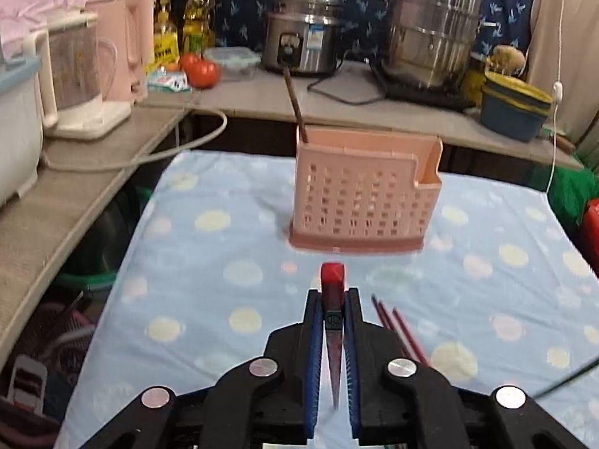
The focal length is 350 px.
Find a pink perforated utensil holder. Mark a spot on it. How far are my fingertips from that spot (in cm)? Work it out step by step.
Where the fingertips would meet: at (332, 299), depth ≈ 13.1 cm
Pink perforated utensil holder: at (367, 194), depth ≈ 42.0 cm
Ahead = object depth − fingertip depth = 42.0 − 13.1 = 28.9 cm
Right of the fingertips ≈ 4.2 cm
Down from the fingertips ≈ -5.0 cm
Total distance = √(ahead² + right² + down²) = √(28.9² + 4.2² + (-5.0)²) = 29.6 cm
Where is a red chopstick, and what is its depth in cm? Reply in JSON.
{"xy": [333, 289], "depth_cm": 11.3}
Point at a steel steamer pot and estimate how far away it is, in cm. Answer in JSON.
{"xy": [433, 31], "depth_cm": 85.0}
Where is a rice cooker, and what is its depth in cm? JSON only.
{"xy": [304, 34], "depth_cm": 93.6}
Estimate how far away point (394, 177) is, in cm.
41.1
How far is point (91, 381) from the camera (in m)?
0.254
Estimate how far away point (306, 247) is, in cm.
46.1
